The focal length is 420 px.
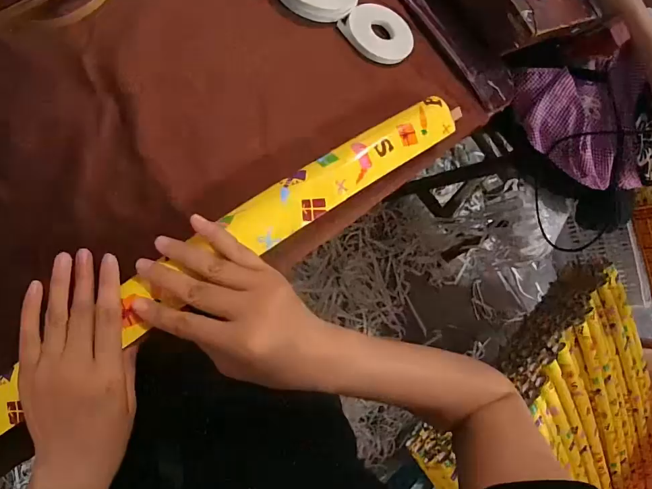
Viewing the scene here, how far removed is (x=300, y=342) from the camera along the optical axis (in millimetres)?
260

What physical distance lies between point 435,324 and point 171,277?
3.619ft

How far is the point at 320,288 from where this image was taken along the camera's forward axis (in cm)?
111.4

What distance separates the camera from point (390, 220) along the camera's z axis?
4.023 feet

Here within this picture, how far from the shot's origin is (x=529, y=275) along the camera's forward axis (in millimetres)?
1473

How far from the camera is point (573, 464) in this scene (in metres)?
0.630

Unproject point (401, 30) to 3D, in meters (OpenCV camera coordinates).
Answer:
(0.082, -0.223, 0.385)

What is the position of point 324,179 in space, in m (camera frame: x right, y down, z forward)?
(-0.001, -0.050, 0.313)

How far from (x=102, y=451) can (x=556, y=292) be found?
3.118ft

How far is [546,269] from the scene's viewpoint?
1.499 m

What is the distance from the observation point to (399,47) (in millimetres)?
382

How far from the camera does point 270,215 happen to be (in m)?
0.295

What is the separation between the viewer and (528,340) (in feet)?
2.556

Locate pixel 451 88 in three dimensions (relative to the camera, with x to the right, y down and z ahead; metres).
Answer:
(0.133, -0.165, 0.403)

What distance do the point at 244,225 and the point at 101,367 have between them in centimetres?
13.7
